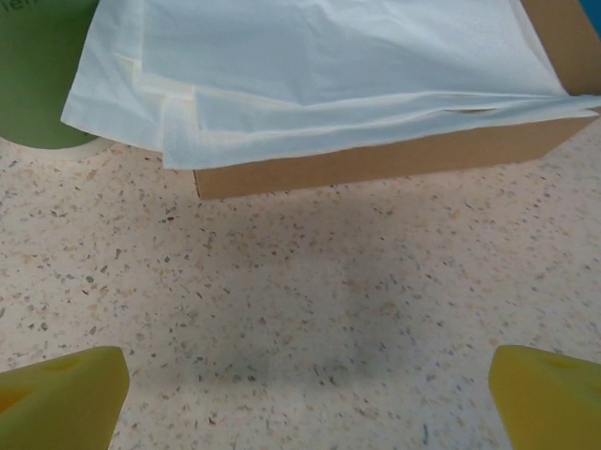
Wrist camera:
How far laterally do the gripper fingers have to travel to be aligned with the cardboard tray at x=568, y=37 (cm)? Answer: Right by 14.7 cm
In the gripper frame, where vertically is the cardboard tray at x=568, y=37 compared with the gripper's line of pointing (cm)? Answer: Up by 7.8 cm
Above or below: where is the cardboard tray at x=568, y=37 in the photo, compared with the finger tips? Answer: Above
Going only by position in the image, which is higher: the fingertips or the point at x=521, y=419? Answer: The fingertips
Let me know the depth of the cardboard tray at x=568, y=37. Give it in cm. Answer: About 20.4 cm
